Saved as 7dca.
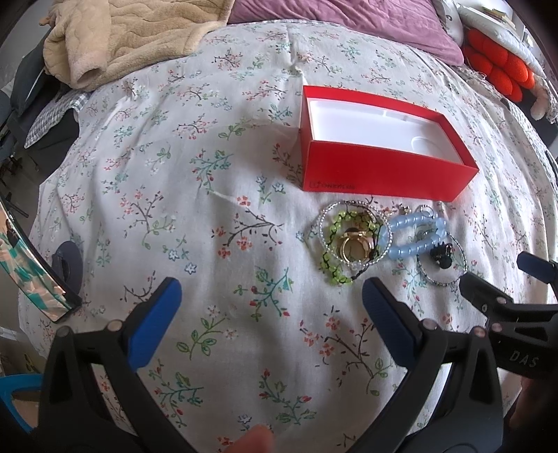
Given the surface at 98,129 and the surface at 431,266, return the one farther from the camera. surface at 98,129
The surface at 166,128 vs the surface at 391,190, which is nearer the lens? surface at 391,190
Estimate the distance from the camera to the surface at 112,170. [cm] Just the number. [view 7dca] 22.1
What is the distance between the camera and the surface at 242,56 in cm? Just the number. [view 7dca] 30.2
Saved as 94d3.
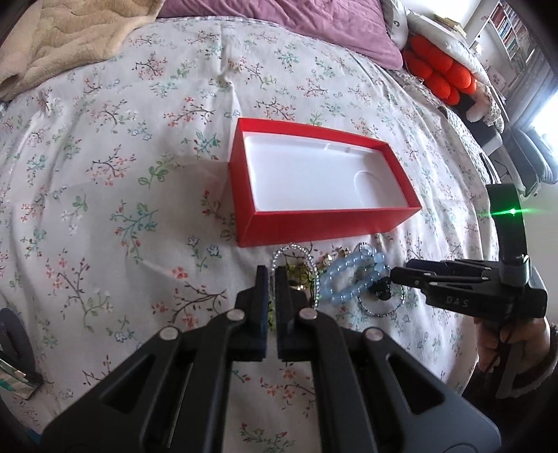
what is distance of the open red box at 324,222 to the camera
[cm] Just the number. 16.0
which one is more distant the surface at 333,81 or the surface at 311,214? surface at 333,81
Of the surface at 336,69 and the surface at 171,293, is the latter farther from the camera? no
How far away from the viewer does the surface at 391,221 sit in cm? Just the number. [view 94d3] 19.4
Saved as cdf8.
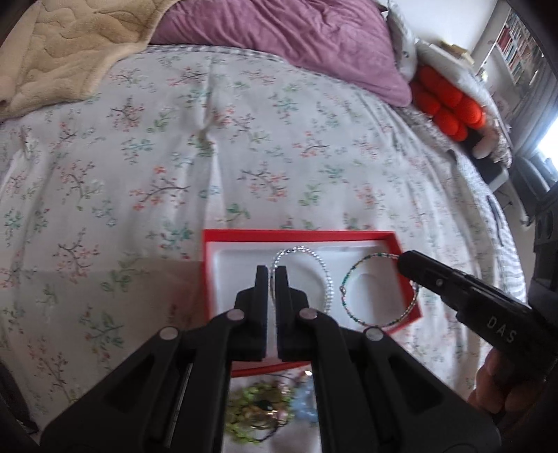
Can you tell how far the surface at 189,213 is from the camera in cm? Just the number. 19.0
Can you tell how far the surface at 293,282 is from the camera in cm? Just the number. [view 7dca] 15.1
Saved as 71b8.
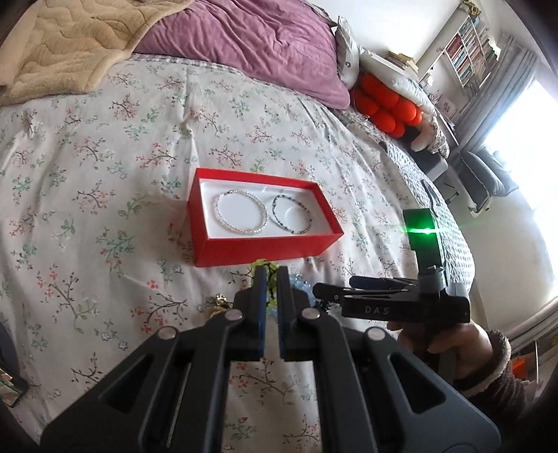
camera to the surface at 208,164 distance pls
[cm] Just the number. 30.8
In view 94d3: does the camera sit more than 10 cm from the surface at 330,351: no
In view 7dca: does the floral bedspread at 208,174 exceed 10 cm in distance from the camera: yes
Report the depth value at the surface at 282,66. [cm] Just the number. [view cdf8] 34.1
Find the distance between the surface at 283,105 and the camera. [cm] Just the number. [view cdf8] 28.8
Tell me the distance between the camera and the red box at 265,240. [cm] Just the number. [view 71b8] 21.2
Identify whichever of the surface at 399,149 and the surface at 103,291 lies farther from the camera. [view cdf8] surface at 399,149
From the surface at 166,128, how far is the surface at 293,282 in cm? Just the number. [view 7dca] 24.0
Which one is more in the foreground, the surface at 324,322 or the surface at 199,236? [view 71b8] surface at 324,322
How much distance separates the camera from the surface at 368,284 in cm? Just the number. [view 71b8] 26.5
